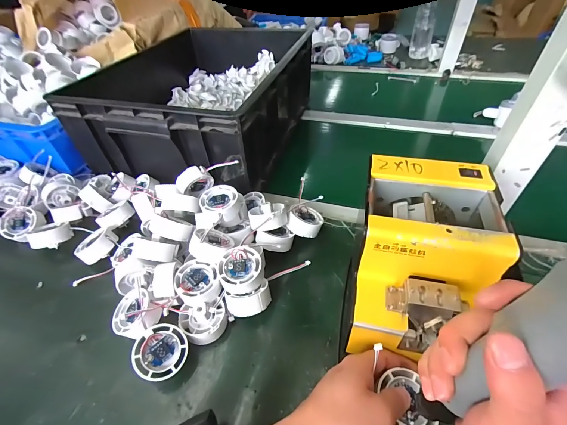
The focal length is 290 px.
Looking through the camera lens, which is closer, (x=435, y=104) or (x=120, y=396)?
(x=120, y=396)

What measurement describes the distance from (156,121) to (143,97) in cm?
32.6

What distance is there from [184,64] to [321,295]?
0.694 meters

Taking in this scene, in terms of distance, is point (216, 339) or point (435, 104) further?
point (435, 104)

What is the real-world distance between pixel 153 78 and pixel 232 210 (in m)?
0.486

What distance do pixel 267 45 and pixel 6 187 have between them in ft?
2.032

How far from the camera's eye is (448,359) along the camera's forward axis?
17.8 cm

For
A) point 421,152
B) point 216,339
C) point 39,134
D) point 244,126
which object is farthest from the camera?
point 421,152

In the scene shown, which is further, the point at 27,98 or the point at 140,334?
the point at 27,98

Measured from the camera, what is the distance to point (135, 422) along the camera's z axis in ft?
0.944

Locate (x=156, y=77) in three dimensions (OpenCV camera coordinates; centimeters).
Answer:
(-30.4, -32.3, 69.0)

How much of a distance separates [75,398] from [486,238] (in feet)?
1.408

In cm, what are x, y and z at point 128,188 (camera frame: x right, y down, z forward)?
(-26.4, -4.2, 49.1)

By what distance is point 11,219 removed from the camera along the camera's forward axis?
458 millimetres

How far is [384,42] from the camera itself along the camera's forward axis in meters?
1.035

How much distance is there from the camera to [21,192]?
50.6 centimetres

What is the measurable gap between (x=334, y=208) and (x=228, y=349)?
275mm

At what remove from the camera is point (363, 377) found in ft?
0.770

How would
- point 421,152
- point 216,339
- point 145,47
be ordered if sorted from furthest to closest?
point 421,152
point 145,47
point 216,339

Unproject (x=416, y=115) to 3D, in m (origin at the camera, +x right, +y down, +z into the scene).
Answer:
(0.508, -0.370, 1.104)

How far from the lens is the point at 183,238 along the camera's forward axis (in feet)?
1.281

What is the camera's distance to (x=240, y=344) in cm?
33.4

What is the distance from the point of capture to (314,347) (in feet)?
1.071
